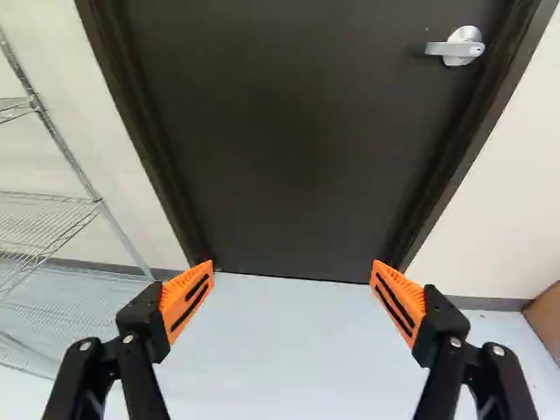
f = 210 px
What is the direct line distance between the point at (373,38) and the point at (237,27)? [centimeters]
33.4
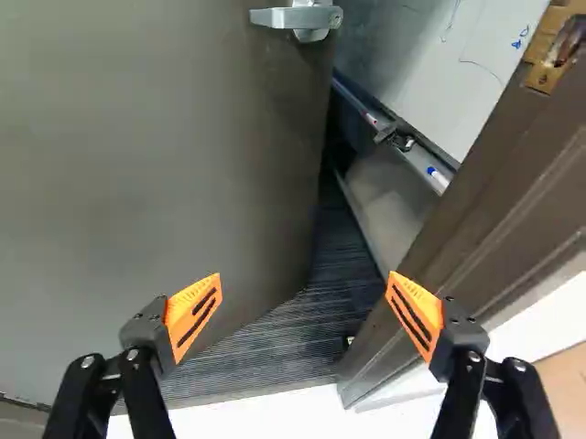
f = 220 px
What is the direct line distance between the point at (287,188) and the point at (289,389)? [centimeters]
76.7
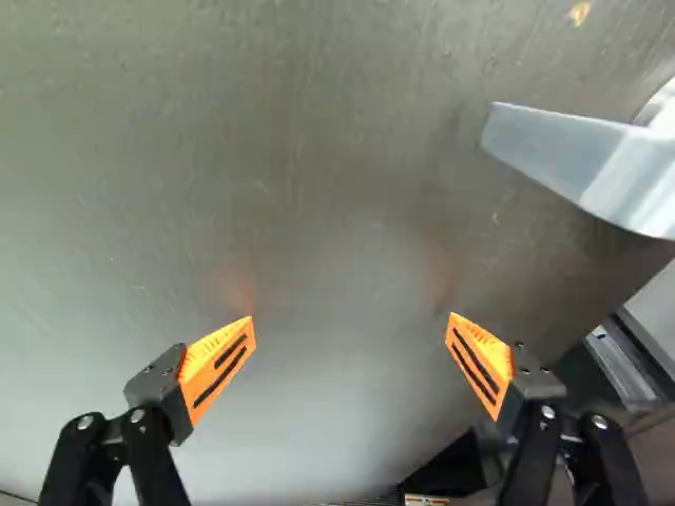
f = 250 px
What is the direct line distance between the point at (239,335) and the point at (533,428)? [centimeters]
15.8
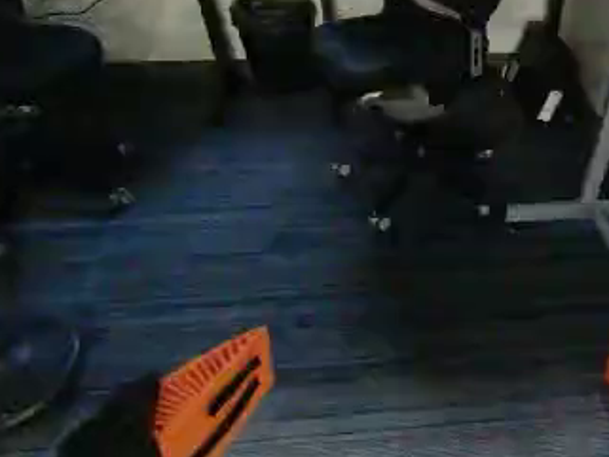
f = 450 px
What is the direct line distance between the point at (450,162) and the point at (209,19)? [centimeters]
136.2
